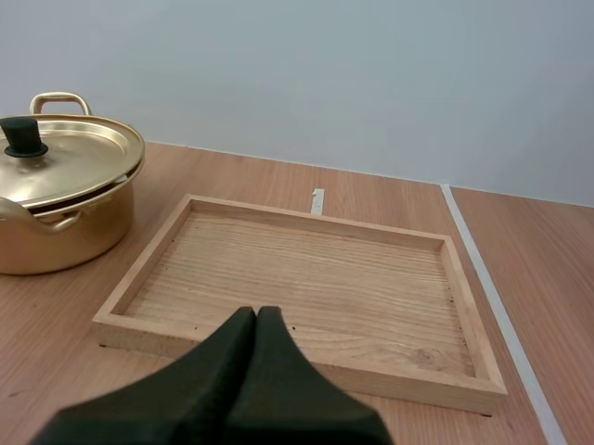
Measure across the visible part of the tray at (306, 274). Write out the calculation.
True size ≈ 25.9 cm
Opposite edges: (132, 267), (483, 328)
Size in the image = √((483 − 132)² + (328 − 267)²) = 356 px
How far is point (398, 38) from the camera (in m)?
0.382
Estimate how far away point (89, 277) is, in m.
0.285
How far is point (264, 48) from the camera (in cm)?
40.4
